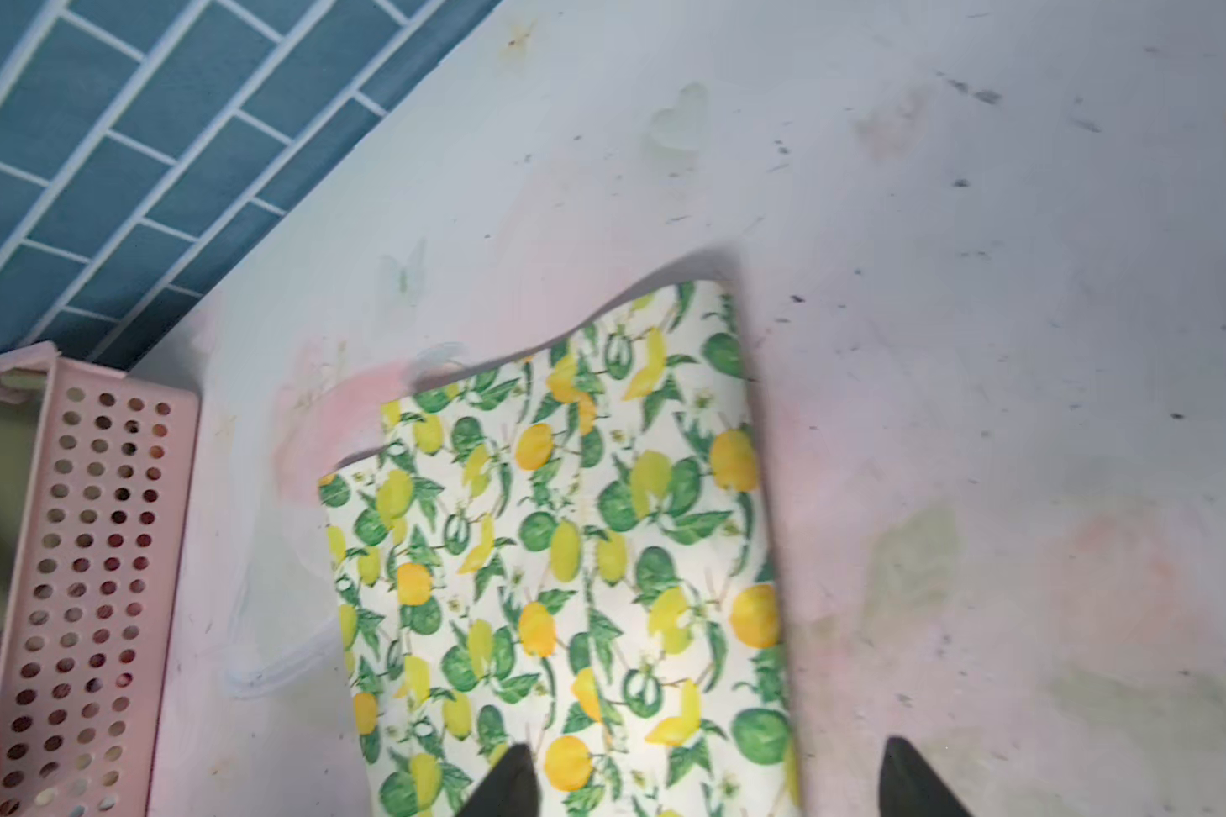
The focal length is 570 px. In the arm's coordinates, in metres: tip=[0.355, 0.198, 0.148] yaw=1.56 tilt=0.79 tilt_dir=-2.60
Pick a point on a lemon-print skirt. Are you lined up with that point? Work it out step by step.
Lemon-print skirt: at (548, 532)
Spot straight below the gripper: (862, 651)
Error right in the image: about -0.139 m
Error up in the image: about 0.042 m
Image right, in the arm's axes = (cos(yaw), sin(yaw)) = (cos(1.56), sin(1.56)) = (0.011, 1.000)
Image up, in the arm's axes = (-sin(yaw), cos(yaw)) = (-1.000, 0.011)
Move = error right * image right + error up * image up = -0.139 * (0.011, 1.000) + 0.042 * (-1.000, 0.011) = (-0.044, -0.139) m
Goal = tip + move = (0.355, 0.198) + (-0.044, -0.139) = (0.311, 0.059) m
Length of the move = sqrt((-0.044)^2 + (-0.139)^2) = 0.146 m
Lined up (within 0.02 m)? 0.146 >= 0.02, so no
